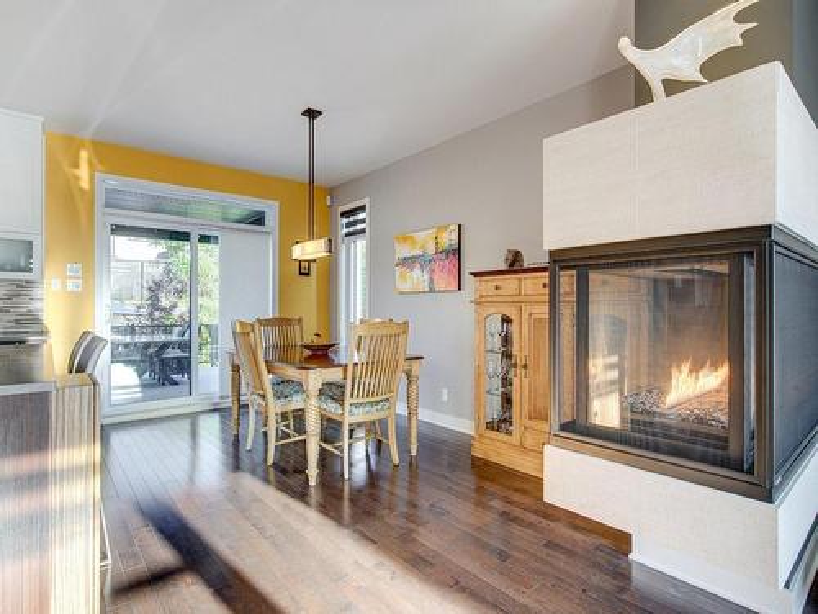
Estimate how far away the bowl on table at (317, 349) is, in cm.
373.0
